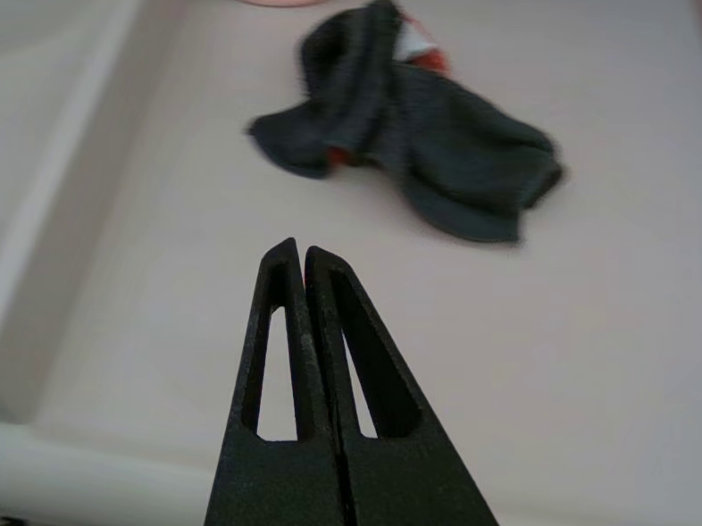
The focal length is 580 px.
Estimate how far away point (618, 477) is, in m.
0.257
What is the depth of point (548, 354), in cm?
28.8
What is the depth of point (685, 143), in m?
0.351
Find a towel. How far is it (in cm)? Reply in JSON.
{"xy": [406, 131], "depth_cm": 32.9}
